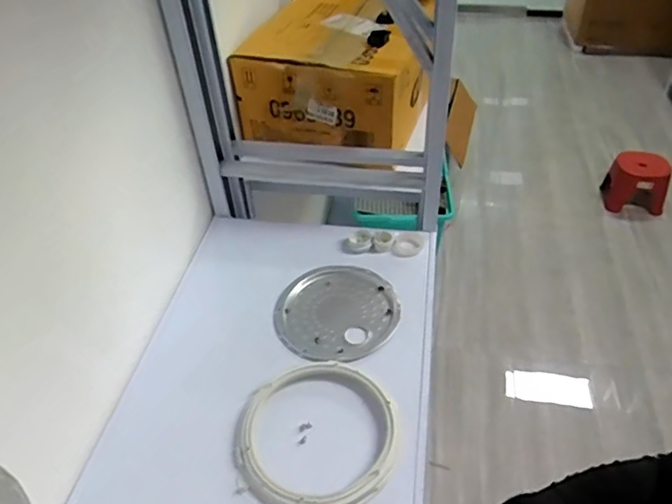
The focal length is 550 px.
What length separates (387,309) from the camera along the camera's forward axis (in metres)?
0.845

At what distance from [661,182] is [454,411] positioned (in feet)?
4.972

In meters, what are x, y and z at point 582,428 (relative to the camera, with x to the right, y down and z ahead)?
(0.798, 0.572, 1.758)

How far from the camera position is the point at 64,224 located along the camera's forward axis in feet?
2.544

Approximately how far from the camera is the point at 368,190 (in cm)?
101.7

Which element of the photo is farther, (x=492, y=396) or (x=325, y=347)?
(x=492, y=396)

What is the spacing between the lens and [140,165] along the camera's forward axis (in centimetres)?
82.3

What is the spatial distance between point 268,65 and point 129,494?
2.477ft

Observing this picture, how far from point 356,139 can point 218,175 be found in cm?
26.7

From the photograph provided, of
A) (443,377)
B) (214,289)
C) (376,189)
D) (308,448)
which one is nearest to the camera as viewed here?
(308,448)

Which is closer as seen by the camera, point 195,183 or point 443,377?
point 195,183

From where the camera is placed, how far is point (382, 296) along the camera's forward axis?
0.866 m

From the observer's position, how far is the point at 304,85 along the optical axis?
3.394 ft

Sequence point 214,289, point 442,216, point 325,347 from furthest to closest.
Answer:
point 442,216, point 214,289, point 325,347

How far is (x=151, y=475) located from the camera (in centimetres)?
77.5

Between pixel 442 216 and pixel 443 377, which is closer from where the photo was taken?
pixel 443 377

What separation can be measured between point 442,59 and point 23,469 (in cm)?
77.4

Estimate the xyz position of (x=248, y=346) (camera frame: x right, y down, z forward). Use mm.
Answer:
(-133, 144, 846)

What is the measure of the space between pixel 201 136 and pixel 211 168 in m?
0.066

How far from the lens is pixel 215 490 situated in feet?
2.583

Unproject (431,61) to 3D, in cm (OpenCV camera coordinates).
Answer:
(14.1, -28.2, 80.3)

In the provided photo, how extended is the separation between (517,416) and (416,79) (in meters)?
1.165

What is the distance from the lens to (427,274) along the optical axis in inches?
34.96
